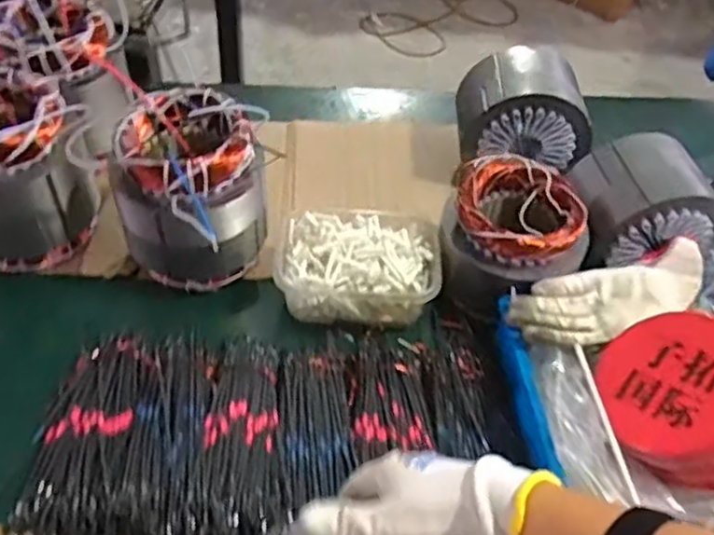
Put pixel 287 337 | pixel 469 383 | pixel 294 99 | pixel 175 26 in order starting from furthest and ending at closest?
pixel 175 26
pixel 294 99
pixel 287 337
pixel 469 383

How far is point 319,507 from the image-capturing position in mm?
440

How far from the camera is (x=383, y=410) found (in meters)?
0.666

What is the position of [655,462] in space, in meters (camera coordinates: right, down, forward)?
(0.256, 0.168, 0.604)

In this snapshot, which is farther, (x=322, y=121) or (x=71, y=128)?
(x=322, y=121)

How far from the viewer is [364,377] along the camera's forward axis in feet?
2.277

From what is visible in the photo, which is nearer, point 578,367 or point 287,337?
point 578,367

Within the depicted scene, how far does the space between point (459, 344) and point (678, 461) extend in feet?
0.739

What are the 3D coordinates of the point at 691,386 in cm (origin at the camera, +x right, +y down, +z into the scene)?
(27.3, 9.7, 57.6)

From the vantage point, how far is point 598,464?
56.6 centimetres

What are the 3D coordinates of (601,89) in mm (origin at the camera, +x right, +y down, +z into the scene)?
(945, -691, 2723)

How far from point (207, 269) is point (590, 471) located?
41.9cm

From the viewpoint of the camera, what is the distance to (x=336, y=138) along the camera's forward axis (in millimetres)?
1006

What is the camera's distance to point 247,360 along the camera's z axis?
690 mm

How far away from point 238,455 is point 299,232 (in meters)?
0.255

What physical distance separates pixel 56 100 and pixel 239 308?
29.1 cm

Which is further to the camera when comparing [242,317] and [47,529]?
[242,317]

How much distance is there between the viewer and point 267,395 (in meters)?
0.662

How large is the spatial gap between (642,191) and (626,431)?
26.7 centimetres

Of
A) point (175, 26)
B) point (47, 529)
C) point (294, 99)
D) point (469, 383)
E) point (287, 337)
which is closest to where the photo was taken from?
point (47, 529)

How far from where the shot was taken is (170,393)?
65.6cm

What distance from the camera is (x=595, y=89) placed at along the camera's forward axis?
9.001ft

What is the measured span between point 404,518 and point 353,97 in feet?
2.424
